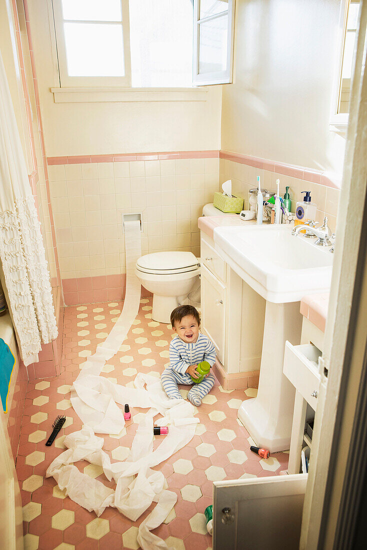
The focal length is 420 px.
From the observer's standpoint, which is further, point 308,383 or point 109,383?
point 109,383

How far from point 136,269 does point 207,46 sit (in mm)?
1634

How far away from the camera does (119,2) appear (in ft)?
9.68

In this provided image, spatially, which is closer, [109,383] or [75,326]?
[109,383]

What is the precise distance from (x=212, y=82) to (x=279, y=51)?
51 centimetres

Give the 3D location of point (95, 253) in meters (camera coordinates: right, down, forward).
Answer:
(-0.72, -0.18, 3.44)

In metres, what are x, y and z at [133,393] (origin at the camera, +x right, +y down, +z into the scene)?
(-0.27, 0.65, 2.32)

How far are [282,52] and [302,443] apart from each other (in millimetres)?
1979

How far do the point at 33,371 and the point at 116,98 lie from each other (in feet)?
6.57

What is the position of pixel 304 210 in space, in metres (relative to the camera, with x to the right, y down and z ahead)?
(0.61, -0.33, 2.13)

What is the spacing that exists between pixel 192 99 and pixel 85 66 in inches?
32.1

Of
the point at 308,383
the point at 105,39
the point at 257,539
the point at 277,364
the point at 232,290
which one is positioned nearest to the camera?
the point at 257,539

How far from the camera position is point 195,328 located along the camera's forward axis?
7.72 feet

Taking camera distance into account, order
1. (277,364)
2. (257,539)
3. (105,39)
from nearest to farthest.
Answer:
(257,539) → (277,364) → (105,39)

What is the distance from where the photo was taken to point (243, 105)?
289cm

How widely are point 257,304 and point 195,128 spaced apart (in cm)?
174

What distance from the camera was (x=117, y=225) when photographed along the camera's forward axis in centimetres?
341

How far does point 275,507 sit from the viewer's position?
3.53 feet

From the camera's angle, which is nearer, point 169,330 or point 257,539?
point 257,539

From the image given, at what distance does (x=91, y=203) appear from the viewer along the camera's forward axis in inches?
130

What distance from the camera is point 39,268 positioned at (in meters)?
2.18

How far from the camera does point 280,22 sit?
2.29 m

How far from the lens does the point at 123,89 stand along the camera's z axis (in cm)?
309
